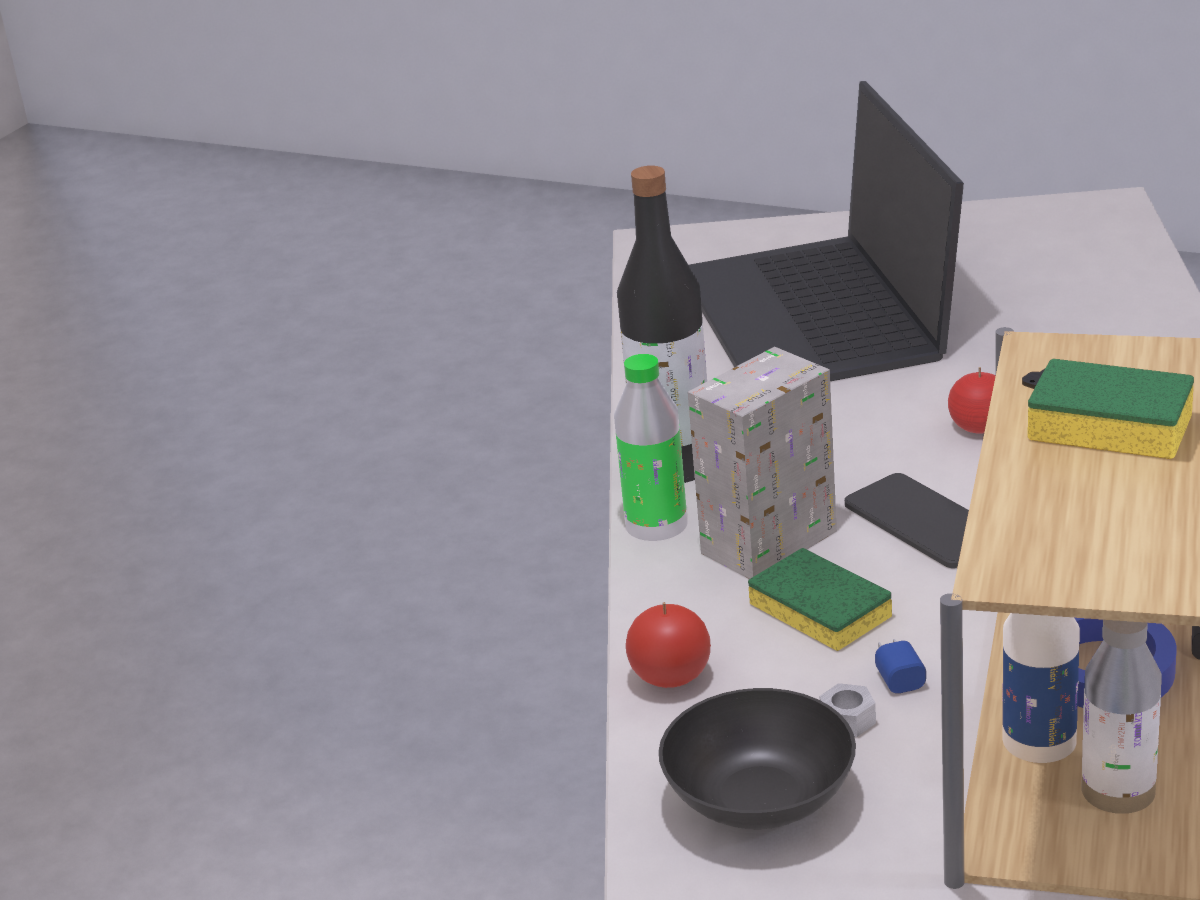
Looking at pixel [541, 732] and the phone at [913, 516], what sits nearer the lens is the phone at [913, 516].
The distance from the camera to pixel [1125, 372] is 1.51 m.
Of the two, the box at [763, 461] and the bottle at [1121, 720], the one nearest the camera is the bottle.
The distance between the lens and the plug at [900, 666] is 1.64 m.
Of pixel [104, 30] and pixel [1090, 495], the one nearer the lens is pixel [1090, 495].
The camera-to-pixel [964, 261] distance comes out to 2.31 m.
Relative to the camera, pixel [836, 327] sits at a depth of 2.18 m.
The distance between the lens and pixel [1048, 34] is 4.29 m.
